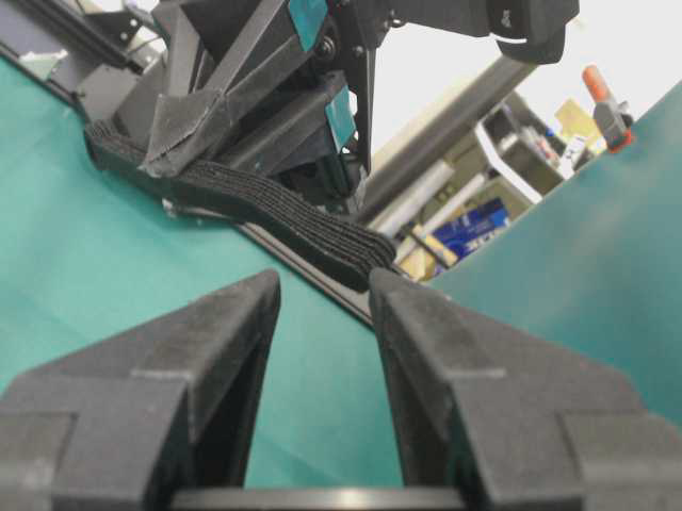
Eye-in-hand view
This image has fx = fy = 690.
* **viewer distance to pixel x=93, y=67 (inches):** 31
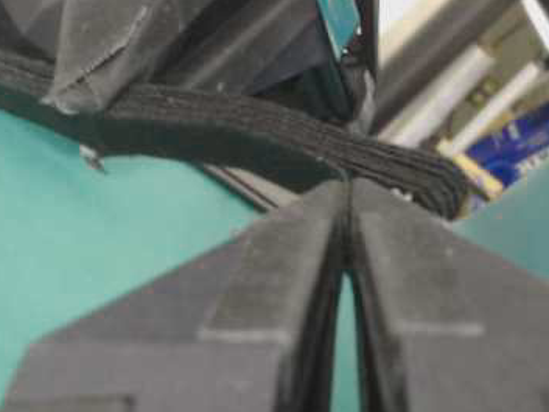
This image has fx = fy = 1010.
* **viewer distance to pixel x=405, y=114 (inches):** 111
